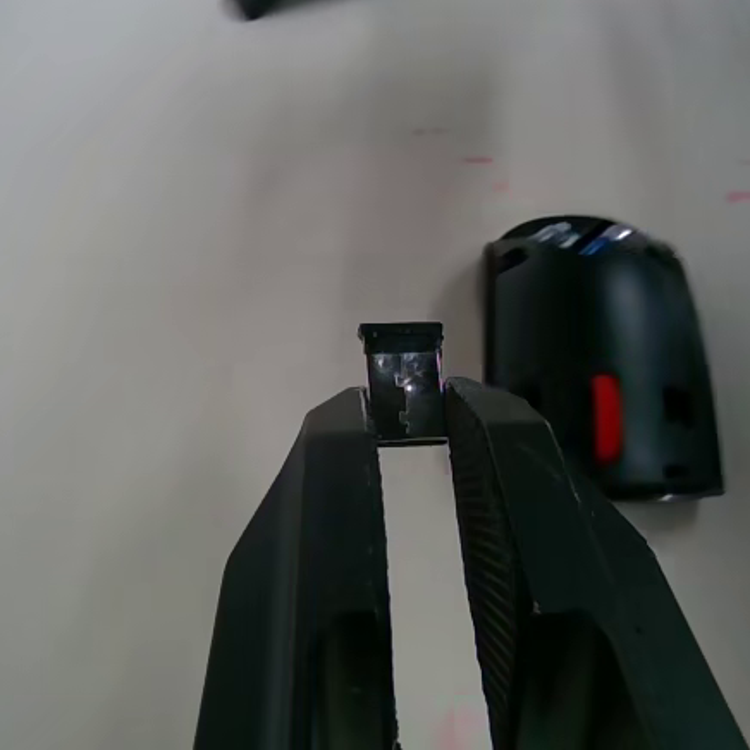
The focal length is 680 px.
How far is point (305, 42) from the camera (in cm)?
35.1
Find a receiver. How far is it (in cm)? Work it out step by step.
Location: (403, 382)
Endpoints: (401, 324), (403, 444)
Size in pixels = √((403 - 401)² + (444 - 324)²) = 120 px
Real size ≈ 1.8 cm
Depth = focal length · real size / size in pixels = 680 · 1.8 / 120 = 10.2 cm
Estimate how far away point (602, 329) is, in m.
0.177
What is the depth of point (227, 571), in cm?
6.8
